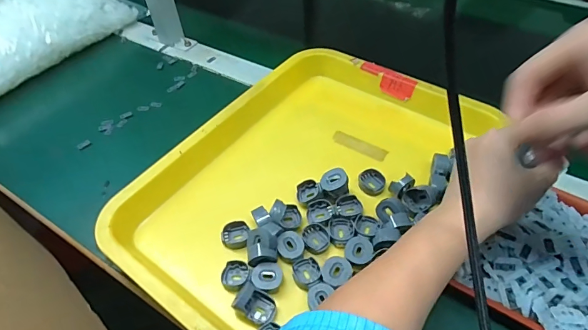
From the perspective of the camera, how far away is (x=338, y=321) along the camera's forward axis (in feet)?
0.794

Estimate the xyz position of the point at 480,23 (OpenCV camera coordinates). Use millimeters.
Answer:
(409, -312, 855)

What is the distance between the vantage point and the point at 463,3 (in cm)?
82.0

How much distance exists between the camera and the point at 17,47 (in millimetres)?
553

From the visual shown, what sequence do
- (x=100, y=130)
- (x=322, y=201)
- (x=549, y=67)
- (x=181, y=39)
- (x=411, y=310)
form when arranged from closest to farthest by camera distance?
(x=549, y=67) < (x=411, y=310) < (x=322, y=201) < (x=100, y=130) < (x=181, y=39)

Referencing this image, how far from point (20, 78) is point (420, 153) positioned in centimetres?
57.7

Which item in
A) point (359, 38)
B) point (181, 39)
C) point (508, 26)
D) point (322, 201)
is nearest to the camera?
point (322, 201)

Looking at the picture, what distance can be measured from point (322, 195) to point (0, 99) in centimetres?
49.9

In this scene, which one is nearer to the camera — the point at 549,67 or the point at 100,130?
the point at 549,67

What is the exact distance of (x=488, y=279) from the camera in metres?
0.338

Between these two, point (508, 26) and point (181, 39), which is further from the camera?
point (508, 26)

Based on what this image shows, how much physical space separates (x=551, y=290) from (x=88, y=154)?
0.506 metres

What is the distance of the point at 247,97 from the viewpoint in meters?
0.485

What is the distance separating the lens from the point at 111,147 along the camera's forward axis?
491mm

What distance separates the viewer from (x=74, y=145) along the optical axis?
0.491m

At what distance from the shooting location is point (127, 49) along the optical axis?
645mm

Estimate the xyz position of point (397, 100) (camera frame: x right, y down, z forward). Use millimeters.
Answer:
(135, -84, 507)

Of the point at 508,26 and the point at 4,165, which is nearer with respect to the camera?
the point at 4,165

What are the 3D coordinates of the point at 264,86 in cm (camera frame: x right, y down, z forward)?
(-3.7, -10.0, 49.5)

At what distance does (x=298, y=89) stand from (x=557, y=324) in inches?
14.06

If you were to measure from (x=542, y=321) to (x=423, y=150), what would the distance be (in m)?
0.216

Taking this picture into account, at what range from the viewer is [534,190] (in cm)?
30.7

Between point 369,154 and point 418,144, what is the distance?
0.065 m
